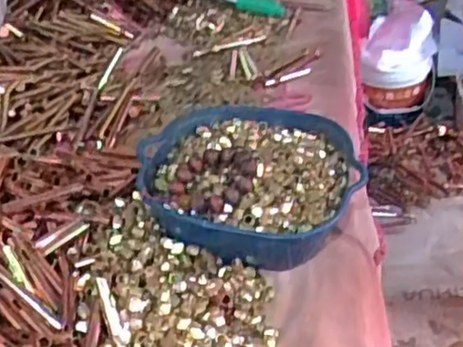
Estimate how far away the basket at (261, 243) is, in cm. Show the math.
Opposite edges: (136, 182), (366, 182)
True span ≈ 25.2 cm
Span in the image = 366 - 136 = 230 px
Focal length ≈ 630 px
Depth = focal length * true span / span in the image = 630 * 25.2 / 230 = 69.0 cm
